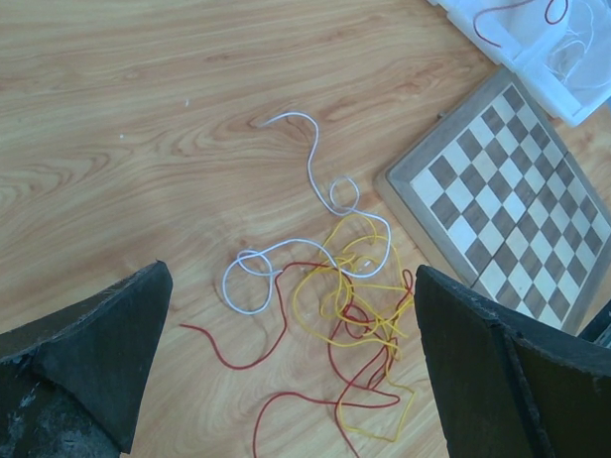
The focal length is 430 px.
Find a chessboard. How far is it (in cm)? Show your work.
Location: (486, 189)
Opposite edges: (438, 124), (584, 315)
Span in the image = √((584 − 438)² + (315 − 124)²) = 240 px
Actual span ≈ 28.6 cm
Depth = focal length × actual span ÷ span in the image = 430 × 28.6 ÷ 240 = 51.2 cm
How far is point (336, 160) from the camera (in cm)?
42.4
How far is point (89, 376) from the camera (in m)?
0.09
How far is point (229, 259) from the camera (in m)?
0.35
